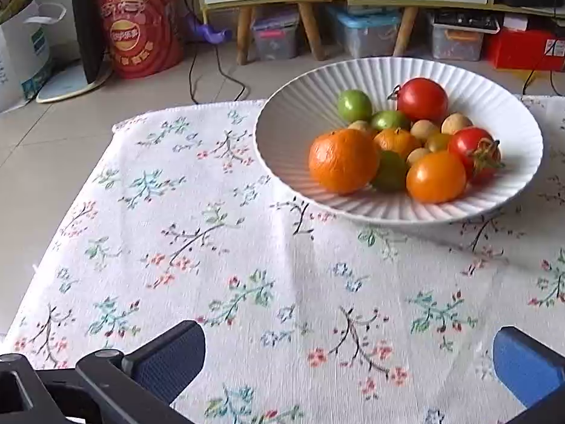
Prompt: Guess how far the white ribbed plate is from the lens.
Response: About 34.7 cm.

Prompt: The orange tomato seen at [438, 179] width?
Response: Best guess: 3.6 cm.

